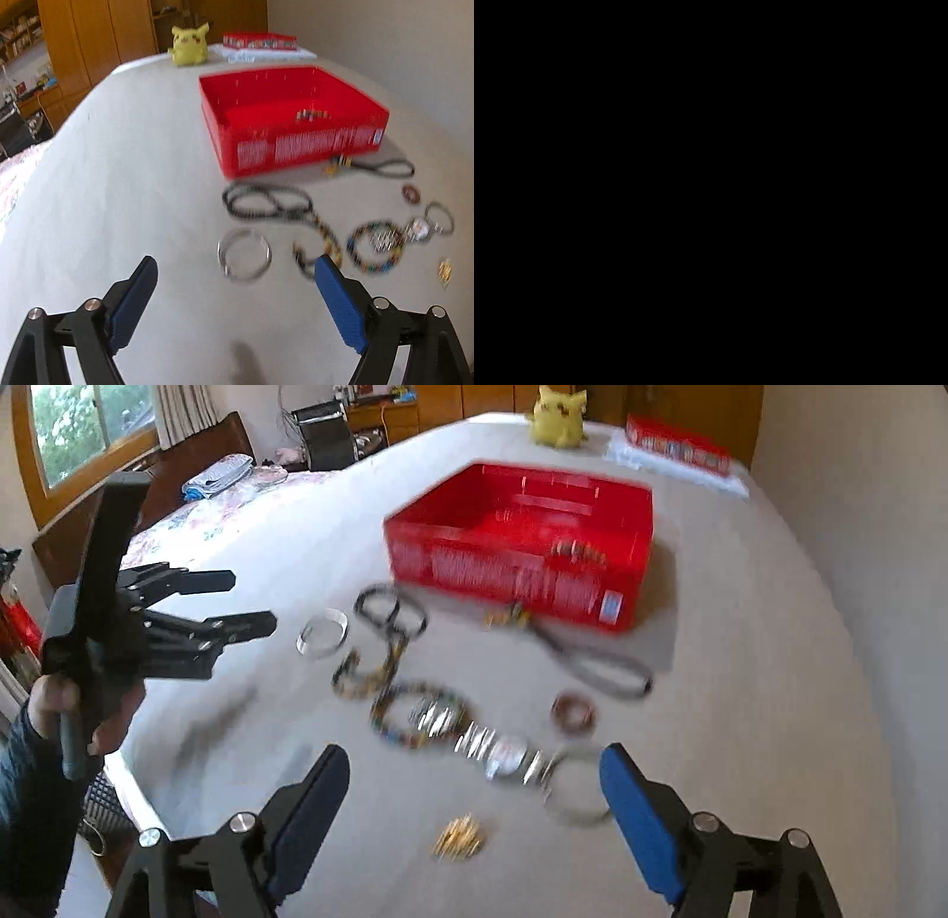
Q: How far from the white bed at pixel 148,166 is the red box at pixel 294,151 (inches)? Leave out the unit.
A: 7.6
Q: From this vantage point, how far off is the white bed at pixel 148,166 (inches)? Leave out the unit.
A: 11.6
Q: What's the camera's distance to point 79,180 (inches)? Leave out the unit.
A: 11.3
